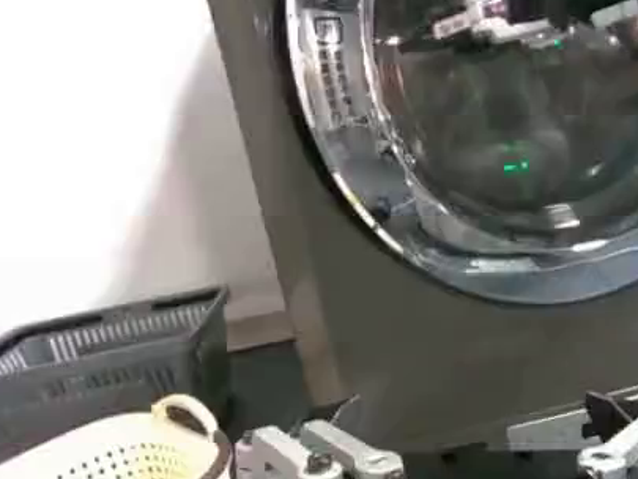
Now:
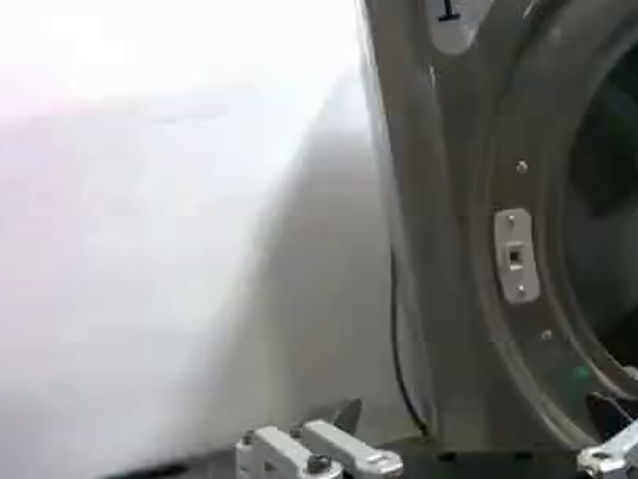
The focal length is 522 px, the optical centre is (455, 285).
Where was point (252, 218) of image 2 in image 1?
[160, 84]
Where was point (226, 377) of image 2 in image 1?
[145, 242]
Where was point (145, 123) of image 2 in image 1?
out of view
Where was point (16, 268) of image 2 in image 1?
out of view
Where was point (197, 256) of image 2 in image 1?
[106, 121]
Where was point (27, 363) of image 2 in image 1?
out of view
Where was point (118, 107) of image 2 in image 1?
out of view
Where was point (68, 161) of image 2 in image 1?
out of view
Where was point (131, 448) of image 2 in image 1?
[58, 306]
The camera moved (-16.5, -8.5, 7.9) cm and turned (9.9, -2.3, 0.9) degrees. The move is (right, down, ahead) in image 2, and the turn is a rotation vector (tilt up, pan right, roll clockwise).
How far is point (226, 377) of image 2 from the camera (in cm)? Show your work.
In image 1: (145, 242)
Lens distortion: small
With the camera's turn undone = (145, 242) rotated by (-9.9, 2.3, -0.9) degrees = (172, 337)
Disparity in x = 172 - 226 = -54 px
Pixels from centre = 172 - 455 = -283 px
Depth = (focal length * move right - pixels from centre * move ahead) / disparity = (522 * (-16.5) - (-283) * 7.9) / (-54) = (-8613 - (-2235.7)) / (-54) = -6377.3 / (-54) = 118.1 cm
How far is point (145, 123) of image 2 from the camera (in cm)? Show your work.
In image 1: out of view, so can't triangulate
Depth ~ 111.5 cm
